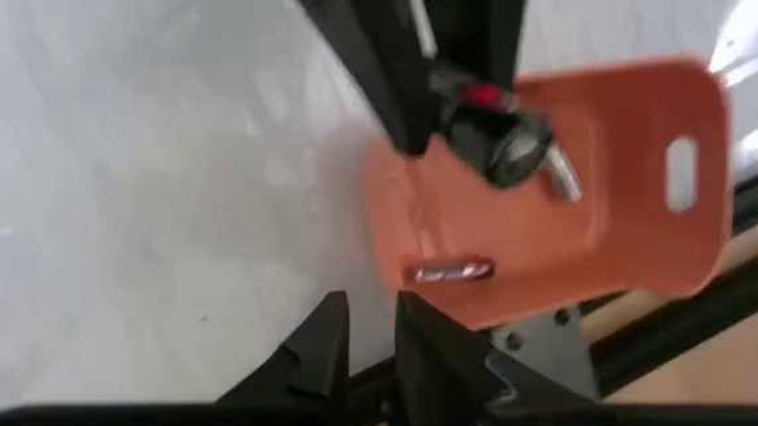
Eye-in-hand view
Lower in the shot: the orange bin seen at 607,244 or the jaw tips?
the jaw tips

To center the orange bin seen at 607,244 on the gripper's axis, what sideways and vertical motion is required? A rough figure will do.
right 0.13 m, down 0.03 m

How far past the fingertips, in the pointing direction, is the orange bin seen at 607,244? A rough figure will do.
about 0.12 m

